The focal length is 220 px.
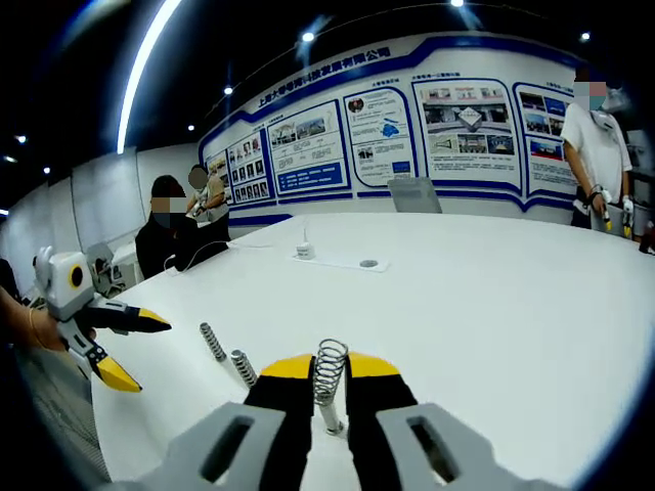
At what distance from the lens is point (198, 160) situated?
3898 millimetres

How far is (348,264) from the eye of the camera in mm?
485

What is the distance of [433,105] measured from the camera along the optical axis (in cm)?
148.0

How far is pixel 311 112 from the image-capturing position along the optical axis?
2151 millimetres

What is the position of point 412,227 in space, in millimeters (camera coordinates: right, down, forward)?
(284, -88, 709)

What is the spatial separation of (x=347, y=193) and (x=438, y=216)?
1.644 m

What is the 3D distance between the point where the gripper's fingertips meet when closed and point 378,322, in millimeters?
170

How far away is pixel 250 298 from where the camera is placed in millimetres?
390

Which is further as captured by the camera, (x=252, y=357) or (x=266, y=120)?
(x=266, y=120)

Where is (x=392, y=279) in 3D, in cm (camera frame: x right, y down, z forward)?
(11.4, 5.0, 38.8)

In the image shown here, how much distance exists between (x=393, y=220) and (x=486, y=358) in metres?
0.713

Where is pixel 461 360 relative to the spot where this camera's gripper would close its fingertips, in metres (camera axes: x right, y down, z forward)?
(0.139, 0.057, 0.059)

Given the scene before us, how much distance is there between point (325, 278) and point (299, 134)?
8.173 ft

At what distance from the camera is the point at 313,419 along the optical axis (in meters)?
0.153

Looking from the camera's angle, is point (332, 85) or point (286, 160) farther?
point (286, 160)

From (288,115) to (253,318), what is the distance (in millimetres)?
2786

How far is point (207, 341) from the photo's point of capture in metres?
0.223

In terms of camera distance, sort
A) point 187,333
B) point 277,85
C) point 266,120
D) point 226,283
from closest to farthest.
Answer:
point 187,333
point 226,283
point 277,85
point 266,120

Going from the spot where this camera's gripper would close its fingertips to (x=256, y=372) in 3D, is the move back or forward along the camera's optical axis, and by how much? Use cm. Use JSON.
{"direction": "forward", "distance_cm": 8.8}

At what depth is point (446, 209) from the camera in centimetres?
184.6

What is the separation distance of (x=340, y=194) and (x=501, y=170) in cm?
178.2

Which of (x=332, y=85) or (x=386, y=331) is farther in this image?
(x=332, y=85)

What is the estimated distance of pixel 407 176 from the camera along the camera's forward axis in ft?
6.323

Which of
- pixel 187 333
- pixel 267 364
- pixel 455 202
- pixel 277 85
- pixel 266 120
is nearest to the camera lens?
pixel 267 364

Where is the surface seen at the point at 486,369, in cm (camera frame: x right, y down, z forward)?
(16.5, 12.5, 15.9)

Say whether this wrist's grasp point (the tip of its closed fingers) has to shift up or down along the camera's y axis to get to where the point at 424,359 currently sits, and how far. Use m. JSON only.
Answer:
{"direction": "down", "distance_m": 0.056}

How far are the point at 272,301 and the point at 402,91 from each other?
218.0 centimetres
